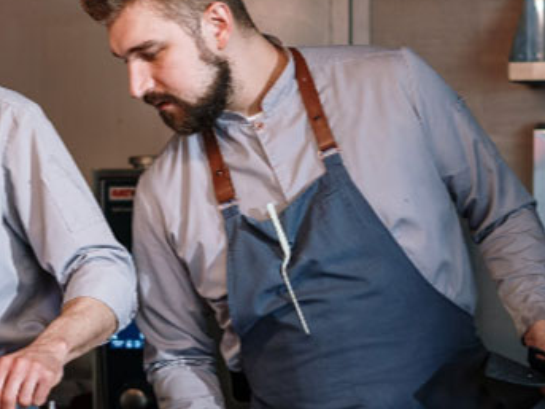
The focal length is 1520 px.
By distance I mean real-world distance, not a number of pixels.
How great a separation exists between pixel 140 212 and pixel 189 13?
0.36 metres

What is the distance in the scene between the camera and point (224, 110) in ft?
7.91

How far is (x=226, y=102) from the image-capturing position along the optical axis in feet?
7.84

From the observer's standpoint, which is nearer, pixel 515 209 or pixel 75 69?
pixel 515 209

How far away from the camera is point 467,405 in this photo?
2363 mm

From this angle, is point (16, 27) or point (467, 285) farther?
point (16, 27)

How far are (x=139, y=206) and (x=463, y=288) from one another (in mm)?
541

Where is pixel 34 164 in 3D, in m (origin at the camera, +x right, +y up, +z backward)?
(-0.38, 0.06, -2.41)

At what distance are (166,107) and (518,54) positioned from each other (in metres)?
1.57

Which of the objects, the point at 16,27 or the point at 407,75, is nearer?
the point at 407,75

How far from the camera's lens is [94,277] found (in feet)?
7.49

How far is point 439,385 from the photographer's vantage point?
236cm

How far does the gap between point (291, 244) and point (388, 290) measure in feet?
0.54

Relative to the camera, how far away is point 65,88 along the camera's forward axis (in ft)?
13.1

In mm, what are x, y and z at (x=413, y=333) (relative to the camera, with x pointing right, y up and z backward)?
(217, -198, -2353)

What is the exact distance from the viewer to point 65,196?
2381mm

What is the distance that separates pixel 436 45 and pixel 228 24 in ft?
5.15

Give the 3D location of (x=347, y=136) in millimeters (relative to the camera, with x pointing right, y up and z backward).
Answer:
(117, 108, -2416)

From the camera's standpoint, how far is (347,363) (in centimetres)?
234

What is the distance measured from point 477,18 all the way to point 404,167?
1.53 meters

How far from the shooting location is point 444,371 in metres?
2.37
